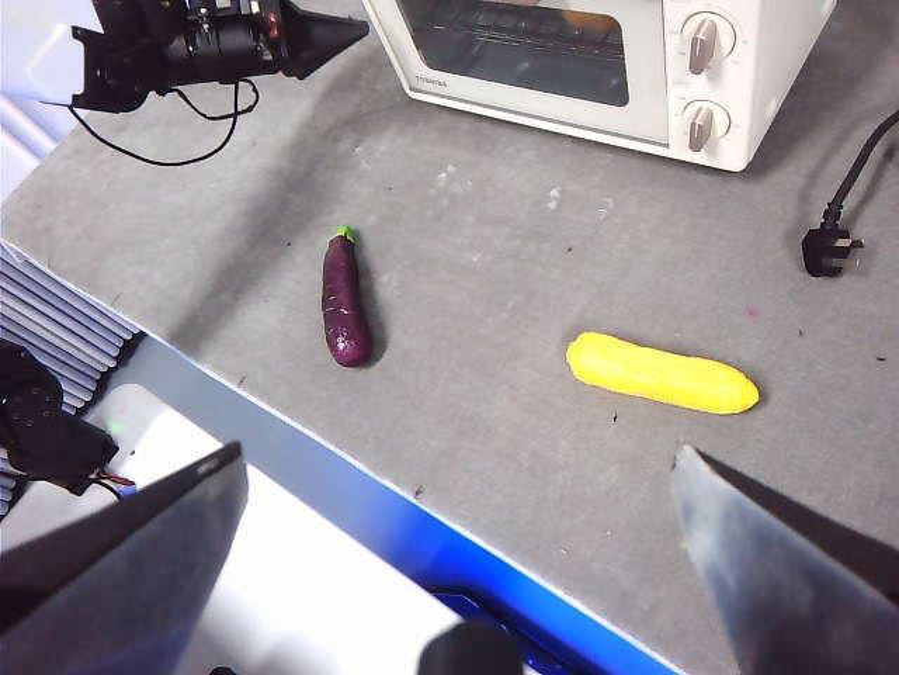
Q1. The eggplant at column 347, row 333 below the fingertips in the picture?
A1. No.

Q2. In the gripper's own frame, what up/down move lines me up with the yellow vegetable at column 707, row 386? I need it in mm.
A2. 116mm down.

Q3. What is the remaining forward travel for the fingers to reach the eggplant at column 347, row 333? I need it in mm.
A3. 391mm.

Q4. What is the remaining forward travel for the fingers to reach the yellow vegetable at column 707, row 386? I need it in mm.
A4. 276mm.

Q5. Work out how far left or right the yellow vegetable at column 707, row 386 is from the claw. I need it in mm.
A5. 169mm to the right.

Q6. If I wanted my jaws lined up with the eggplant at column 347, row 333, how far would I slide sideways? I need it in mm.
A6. 96mm to the left.

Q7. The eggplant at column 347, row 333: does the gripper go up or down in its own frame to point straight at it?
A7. Down.

